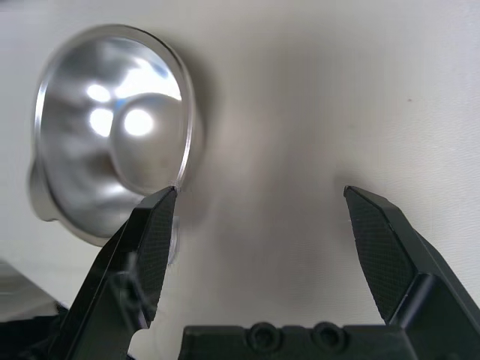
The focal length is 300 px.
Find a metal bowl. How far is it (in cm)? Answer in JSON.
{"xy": [115, 109], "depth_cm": 19.3}
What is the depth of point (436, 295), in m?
0.067
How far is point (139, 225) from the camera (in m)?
0.082
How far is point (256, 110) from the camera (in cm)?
15.8
